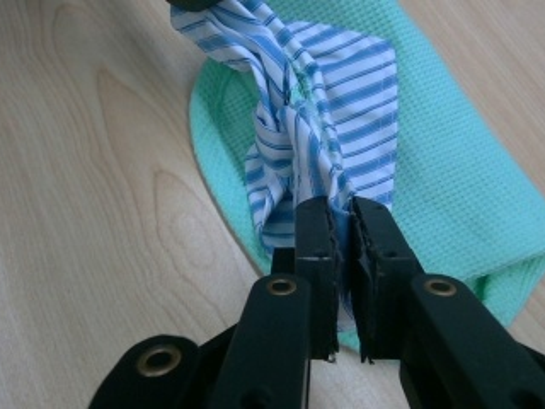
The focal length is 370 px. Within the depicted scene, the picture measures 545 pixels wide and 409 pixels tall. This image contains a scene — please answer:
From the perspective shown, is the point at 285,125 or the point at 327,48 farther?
the point at 327,48

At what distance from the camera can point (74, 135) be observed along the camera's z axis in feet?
0.52

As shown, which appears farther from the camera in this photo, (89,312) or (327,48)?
(327,48)

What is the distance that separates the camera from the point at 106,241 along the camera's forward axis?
0.467 feet

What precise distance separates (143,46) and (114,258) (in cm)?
10.0

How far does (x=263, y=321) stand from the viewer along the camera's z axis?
0.06m

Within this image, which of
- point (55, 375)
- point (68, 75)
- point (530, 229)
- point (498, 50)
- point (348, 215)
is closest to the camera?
point (348, 215)

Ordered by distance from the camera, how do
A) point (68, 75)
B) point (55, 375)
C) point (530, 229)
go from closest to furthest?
point (55, 375)
point (530, 229)
point (68, 75)

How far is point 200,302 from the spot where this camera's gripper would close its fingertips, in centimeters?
5.9

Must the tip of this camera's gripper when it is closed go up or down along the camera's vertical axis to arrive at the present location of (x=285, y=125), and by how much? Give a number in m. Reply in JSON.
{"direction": "up", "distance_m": 0.029}

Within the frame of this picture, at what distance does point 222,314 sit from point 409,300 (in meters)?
0.08

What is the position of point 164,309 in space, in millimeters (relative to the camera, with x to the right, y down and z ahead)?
(-38, 37, 135)

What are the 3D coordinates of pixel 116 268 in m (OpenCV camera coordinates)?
(-0.056, 0.023, 0.139)

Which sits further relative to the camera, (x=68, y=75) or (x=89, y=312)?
(x=68, y=75)

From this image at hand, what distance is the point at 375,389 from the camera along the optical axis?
129mm

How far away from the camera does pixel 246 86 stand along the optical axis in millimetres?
162

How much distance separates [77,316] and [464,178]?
0.16 m

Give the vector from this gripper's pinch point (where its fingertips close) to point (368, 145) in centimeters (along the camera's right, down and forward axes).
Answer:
(2.0, -3.0, 3.5)

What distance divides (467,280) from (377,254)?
88 millimetres

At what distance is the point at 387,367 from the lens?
0.431 ft

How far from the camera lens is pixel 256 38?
4.31 inches

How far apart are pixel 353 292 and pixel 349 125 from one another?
83mm

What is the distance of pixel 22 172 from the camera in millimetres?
149

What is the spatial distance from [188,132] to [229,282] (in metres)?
0.07

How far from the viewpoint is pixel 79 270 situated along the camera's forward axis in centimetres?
13.7

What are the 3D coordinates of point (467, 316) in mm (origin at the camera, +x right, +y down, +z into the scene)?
(33, 19, 59)

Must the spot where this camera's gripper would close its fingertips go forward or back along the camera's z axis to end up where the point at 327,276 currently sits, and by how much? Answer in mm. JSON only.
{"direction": "back", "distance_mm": 38}
